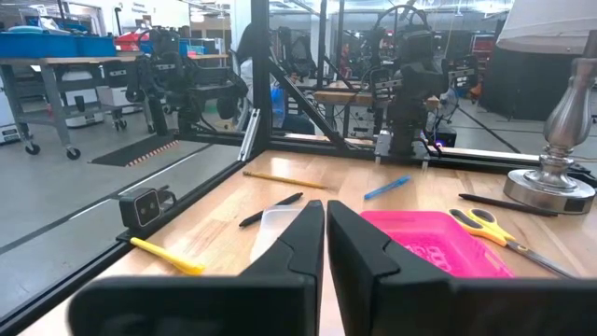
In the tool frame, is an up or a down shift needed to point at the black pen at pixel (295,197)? down
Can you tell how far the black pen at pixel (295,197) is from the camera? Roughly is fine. ~536 mm
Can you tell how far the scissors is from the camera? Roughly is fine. ~459 mm
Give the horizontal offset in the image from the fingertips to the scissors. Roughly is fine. 264 mm right
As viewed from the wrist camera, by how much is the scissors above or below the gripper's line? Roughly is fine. 183 mm down
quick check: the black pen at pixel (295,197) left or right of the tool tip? left
